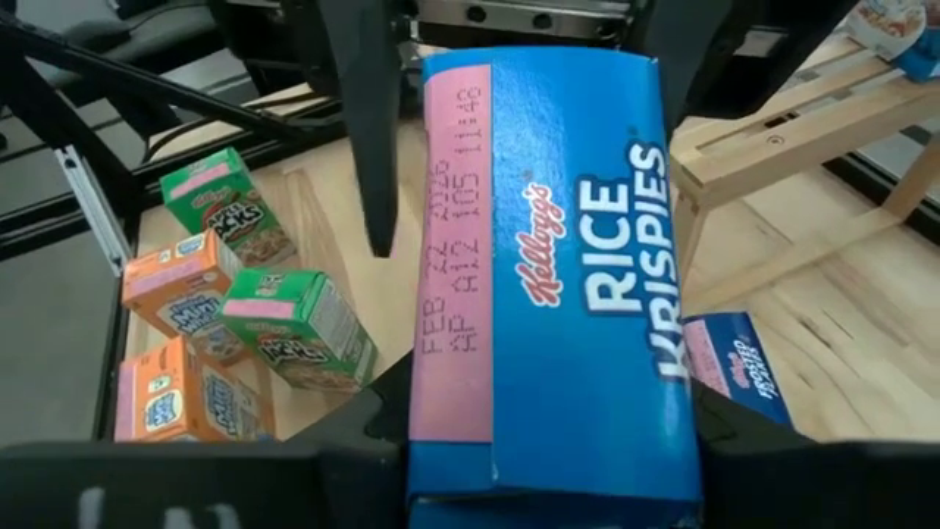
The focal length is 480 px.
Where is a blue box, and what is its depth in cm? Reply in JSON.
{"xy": [552, 434], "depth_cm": 6.2}
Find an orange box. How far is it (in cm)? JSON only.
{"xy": [184, 398], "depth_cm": 28.6}
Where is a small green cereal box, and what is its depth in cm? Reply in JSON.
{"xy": [288, 315], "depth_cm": 31.3}
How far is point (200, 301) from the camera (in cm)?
37.3
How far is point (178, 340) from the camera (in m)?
0.31
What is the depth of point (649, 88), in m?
0.08
